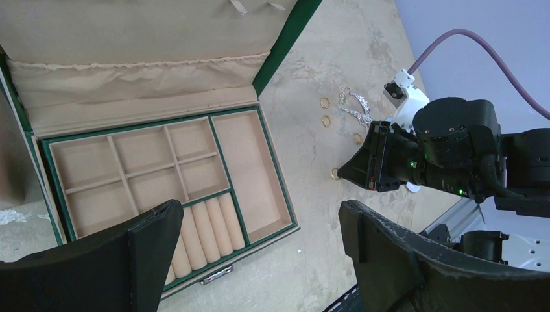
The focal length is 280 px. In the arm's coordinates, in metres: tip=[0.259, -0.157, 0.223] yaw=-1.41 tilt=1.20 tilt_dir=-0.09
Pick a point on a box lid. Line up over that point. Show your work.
Box lid: at (102, 54)
Going straight down, the gripper lands at: (172, 225)
Error right in the picture: about -0.091 m
Error up in the picture: about 0.113 m
Picture right, in the arm's axes = (cos(yaw), sin(yaw)) = (cos(-1.41), sin(-1.41)) = (0.160, -0.987)
Picture up, in the arm's axes = (-sin(yaw), cos(yaw)) = (0.987, 0.160)
Move = error right * picture right + error up * picture up = -0.091 * (0.160, -0.987) + 0.113 * (0.987, 0.160) = (0.097, 0.108) m
New position = tip + move = (0.259, -0.157) + (0.097, 0.108) = (0.356, -0.049) m
Length of the move = sqrt(0.097^2 + 0.108^2) = 0.145 m
Lined up before the move (within 0.02 m)? 0.145 >= 0.02, so no
